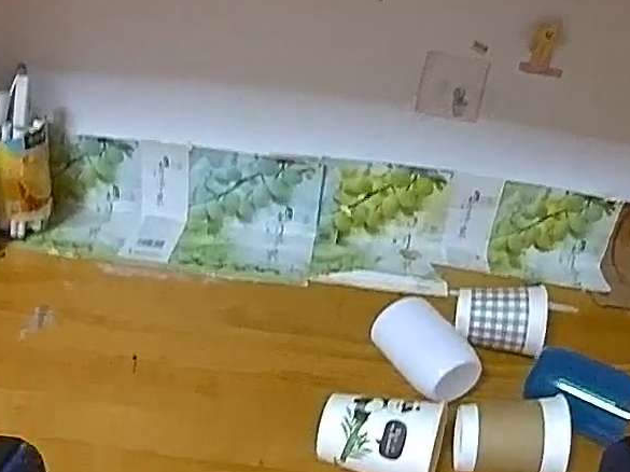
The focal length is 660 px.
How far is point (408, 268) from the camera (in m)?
0.74
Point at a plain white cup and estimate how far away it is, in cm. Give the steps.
Location: (424, 348)
Endpoints: (401, 374), (452, 325)
Size in the image = sqrt((452 - 401)^2 + (374 - 325)^2) = 71 px
Real size: about 6.2 cm
Distance = focal length * real size / size in the image = 660 * 6.2 / 71 = 57.6 cm
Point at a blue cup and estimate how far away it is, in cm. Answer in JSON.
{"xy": [584, 380], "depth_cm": 51.9}
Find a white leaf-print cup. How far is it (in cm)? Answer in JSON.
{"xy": [381, 443], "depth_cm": 44.4}
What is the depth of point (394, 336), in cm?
57.0
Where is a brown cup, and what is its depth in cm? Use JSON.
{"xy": [514, 440], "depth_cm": 45.7}
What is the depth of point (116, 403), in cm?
51.5
